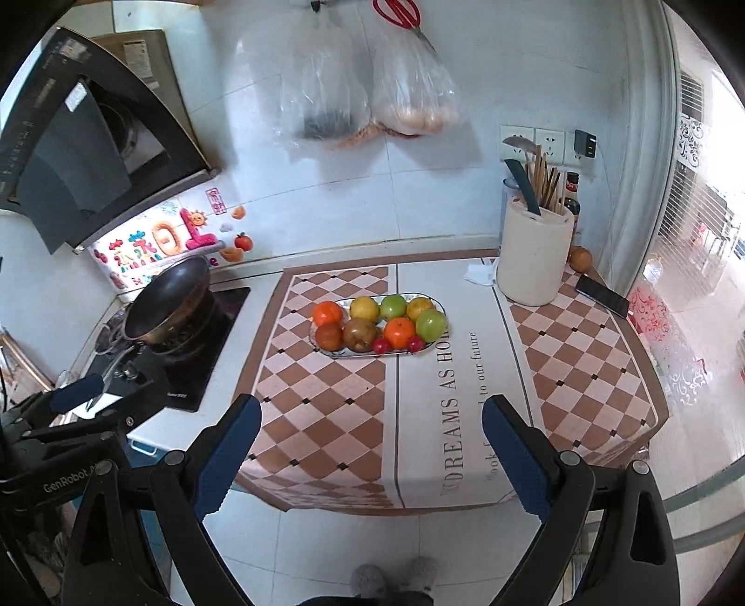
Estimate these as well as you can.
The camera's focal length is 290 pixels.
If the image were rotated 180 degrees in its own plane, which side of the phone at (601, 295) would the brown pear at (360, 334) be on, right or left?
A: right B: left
A

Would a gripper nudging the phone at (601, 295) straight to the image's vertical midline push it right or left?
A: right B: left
B

